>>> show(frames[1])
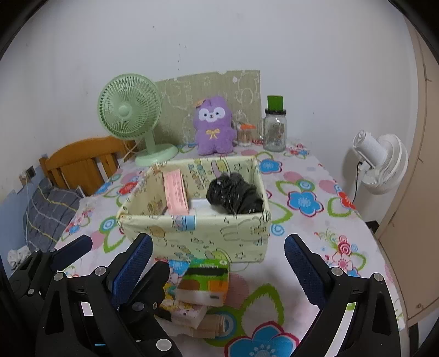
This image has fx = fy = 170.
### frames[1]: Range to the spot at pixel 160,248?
8.6 inches

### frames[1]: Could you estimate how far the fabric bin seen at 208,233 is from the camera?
7.5 inches

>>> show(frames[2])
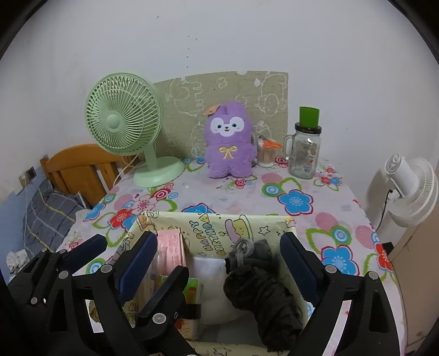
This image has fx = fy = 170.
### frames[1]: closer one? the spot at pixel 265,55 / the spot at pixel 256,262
The spot at pixel 256,262

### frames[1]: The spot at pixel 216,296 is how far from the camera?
6.0 inches

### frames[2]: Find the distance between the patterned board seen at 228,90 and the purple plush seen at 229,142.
7.2 inches

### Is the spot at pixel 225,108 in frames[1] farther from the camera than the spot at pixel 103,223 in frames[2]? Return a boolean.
True

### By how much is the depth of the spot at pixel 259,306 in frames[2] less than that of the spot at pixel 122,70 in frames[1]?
15.4 inches

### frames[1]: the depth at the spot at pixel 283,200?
13.2 inches

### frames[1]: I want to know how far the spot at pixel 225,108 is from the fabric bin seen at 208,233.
19.3 inches

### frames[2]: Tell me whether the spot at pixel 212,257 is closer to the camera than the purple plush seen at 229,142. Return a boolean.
True

